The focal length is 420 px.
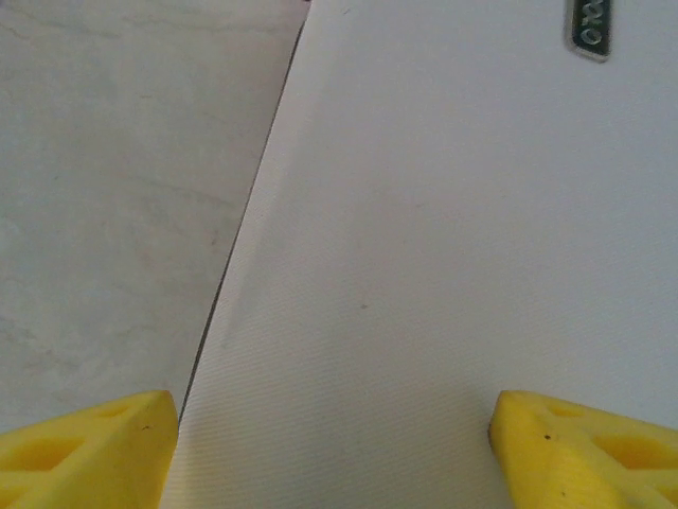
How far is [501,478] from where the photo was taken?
9.3 centimetres

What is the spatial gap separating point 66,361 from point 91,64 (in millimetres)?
236

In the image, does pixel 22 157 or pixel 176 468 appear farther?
pixel 22 157

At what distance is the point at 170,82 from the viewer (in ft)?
1.13

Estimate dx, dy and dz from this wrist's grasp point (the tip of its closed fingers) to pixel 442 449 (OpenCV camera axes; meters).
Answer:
(0.024, 0.008, 0.001)

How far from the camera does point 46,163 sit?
30.5 centimetres

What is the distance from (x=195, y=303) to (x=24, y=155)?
169 millimetres

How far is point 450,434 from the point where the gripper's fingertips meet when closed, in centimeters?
2.7

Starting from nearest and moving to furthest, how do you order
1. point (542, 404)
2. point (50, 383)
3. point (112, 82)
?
1. point (542, 404)
2. point (50, 383)
3. point (112, 82)

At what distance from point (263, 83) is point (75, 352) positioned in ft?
0.84

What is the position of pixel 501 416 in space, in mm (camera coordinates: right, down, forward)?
(37, 35, 90)

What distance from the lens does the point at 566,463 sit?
0.07 metres

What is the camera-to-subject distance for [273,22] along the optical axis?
384 millimetres

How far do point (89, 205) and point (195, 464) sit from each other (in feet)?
0.90

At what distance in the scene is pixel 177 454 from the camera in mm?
88

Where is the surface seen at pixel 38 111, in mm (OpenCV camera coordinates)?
(-225, -110, 315)

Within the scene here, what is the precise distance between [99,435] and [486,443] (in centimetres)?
8.0

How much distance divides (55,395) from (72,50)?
26.9 cm

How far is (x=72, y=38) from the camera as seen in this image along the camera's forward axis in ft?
1.11

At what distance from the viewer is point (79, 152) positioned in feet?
1.02

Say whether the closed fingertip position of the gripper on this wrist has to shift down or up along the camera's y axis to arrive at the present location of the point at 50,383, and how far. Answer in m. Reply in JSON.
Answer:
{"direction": "down", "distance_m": 0.046}

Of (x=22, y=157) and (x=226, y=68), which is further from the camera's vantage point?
(x=226, y=68)

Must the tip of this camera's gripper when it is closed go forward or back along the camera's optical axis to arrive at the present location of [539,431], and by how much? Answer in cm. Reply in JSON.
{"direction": "back", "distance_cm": 1.9}

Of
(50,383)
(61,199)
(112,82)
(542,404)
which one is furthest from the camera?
(112,82)

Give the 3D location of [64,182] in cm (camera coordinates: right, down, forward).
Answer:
(-19.8, -5.4, 30.3)

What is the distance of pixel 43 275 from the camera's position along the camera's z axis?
0.925ft
